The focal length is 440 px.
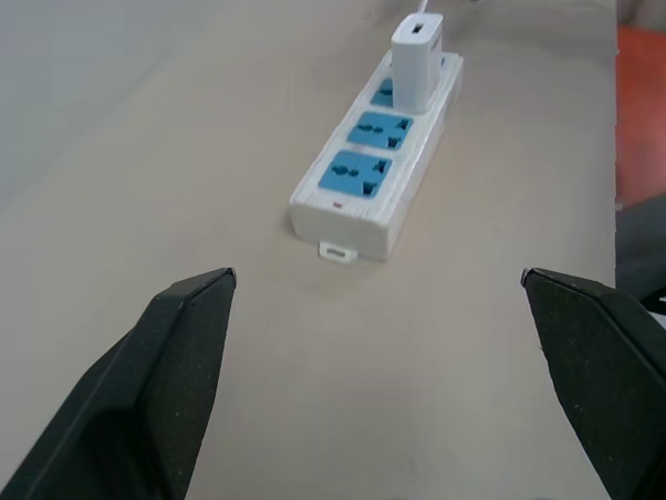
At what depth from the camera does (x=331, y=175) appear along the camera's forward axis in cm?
23.8

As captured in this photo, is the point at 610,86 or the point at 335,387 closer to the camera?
the point at 335,387

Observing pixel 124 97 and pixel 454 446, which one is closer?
pixel 454 446

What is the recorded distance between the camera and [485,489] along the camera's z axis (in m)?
0.165

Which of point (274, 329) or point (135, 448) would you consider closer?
point (135, 448)

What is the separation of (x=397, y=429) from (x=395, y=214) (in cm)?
10.5

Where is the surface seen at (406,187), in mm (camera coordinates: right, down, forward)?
(40, -34, 239)

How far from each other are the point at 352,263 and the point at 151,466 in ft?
0.603

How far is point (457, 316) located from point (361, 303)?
0.159ft

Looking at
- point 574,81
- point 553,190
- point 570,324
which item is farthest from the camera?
point 574,81

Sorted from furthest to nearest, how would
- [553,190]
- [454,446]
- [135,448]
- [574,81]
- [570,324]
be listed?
1. [574,81]
2. [553,190]
3. [454,446]
4. [570,324]
5. [135,448]

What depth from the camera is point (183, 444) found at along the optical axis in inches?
2.78

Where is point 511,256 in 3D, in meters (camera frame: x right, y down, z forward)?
(0.098, 0.003, 0.239)

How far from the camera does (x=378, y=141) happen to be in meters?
0.255

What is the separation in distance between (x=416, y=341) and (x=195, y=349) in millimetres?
150

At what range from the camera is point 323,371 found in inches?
7.91

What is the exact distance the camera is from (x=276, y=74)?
35.9 centimetres

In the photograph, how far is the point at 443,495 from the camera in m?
0.165

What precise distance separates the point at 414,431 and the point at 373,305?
0.065 metres

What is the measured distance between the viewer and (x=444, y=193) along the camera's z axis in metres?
0.272

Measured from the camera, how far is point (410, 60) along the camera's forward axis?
244 mm

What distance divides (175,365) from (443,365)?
156 millimetres

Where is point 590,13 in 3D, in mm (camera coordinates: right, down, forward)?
(232, -213, 386)
